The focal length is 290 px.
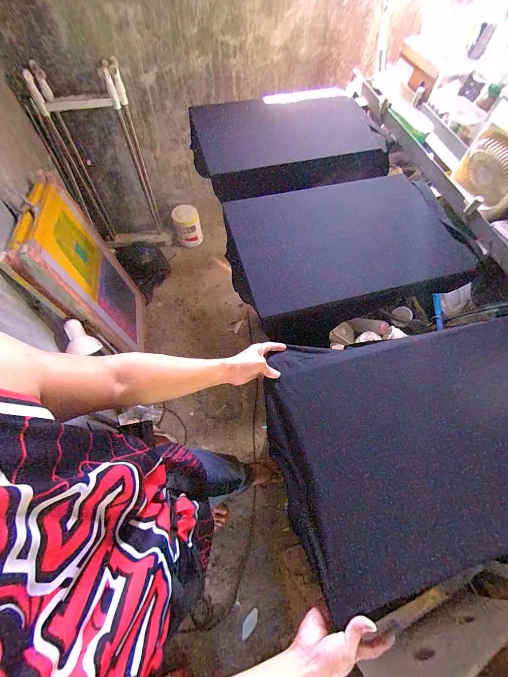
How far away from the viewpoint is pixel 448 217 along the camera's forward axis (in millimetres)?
958

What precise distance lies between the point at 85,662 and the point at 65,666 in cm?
1.5

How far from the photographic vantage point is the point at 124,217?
1744 millimetres

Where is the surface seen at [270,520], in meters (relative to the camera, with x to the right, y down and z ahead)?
(0.076, 0.820, 1.284)

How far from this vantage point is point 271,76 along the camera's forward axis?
1.682 metres

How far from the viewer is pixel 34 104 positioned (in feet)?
3.450

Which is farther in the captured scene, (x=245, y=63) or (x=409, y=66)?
(x=245, y=63)

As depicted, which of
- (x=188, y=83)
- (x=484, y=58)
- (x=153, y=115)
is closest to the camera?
(x=484, y=58)

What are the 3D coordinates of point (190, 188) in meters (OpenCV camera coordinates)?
(-0.399, -0.946, 1.802)

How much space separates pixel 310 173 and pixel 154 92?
102.4 cm

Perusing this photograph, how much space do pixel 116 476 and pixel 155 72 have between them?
1.748 meters

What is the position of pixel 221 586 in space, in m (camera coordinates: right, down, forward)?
(-0.136, 1.032, 1.186)

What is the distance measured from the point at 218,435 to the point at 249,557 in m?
0.524

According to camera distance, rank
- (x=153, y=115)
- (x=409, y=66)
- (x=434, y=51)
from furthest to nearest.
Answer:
(x=153, y=115) > (x=409, y=66) > (x=434, y=51)

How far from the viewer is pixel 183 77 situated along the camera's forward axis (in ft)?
5.266

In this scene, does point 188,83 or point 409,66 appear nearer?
point 409,66

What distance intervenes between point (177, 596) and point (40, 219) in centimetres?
149.7

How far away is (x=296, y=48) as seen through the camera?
1.589m

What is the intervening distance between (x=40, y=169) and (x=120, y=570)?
1.378m

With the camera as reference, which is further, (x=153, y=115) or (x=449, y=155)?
(x=153, y=115)

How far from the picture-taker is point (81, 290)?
1.007 m

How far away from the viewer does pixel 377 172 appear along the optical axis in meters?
1.035

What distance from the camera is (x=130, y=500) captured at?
1.086 ft
